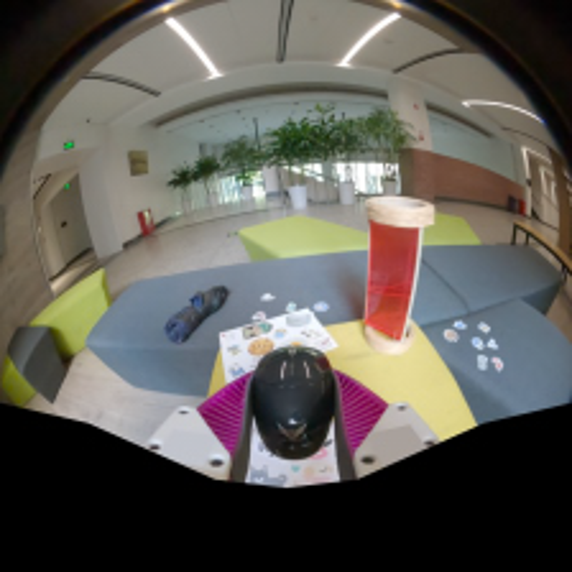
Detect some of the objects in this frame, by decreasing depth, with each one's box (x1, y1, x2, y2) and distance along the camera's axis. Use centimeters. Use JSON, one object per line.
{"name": "green potted plant", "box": [192, 156, 222, 204], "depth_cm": 542.6}
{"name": "green potted plant", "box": [169, 163, 194, 212], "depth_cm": 541.5}
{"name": "green potted plant", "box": [222, 135, 263, 199], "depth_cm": 539.9}
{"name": "red fire extinguisher box", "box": [138, 209, 156, 235], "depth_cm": 439.2}
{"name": "green potted plant", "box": [263, 117, 314, 209], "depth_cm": 323.8}
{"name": "lime green ottoman", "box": [237, 217, 368, 260], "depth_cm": 114.6}
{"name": "dark blue folded umbrella", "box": [163, 286, 230, 342], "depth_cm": 53.1}
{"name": "white sticker sheet", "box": [220, 309, 337, 383], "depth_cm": 42.5}
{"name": "small sticker", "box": [444, 329, 460, 342], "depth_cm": 41.0}
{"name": "white sticker sheet", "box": [245, 421, 340, 488], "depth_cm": 21.0}

